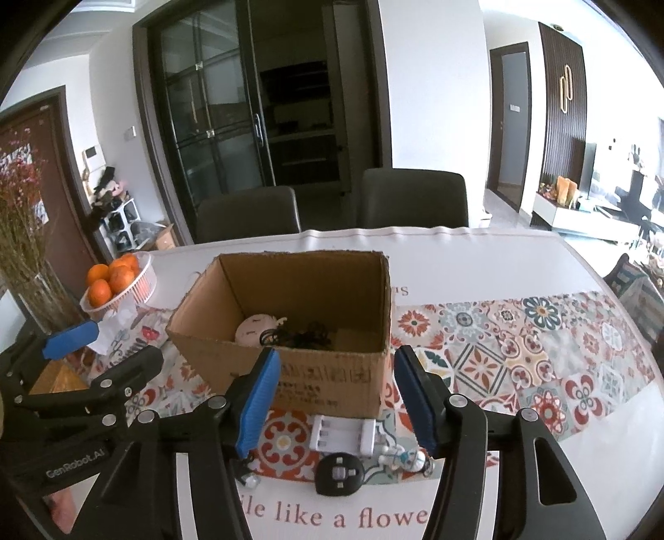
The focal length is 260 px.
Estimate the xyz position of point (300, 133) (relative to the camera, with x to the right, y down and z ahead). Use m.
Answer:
(-0.449, -1.930, 2.801)

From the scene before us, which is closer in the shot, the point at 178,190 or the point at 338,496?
the point at 338,496

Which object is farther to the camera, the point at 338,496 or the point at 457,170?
the point at 457,170

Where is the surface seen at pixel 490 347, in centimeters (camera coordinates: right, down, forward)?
(24.5, 9.6, 34.4)

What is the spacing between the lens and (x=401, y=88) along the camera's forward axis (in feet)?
3.31

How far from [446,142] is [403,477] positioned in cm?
150.8

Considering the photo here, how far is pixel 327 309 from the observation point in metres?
0.37

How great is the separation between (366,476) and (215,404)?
0.25 meters

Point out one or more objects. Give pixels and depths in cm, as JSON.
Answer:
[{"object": "round black controller", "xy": [340, 474], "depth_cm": 21.5}, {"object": "open cardboard box", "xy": [324, 382], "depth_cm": 22.4}, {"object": "white battery charger", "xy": [345, 432], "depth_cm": 27.2}]

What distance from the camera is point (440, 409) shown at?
0.237ft

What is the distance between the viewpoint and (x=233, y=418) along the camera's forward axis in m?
0.07

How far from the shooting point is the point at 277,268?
1.086 ft

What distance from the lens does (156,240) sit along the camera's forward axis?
146.7 cm

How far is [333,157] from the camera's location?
298.5 cm

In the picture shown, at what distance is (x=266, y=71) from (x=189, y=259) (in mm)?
3068

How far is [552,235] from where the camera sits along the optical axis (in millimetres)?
585

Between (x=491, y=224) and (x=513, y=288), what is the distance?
2.21 meters

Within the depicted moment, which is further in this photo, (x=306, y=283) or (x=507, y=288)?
(x=507, y=288)
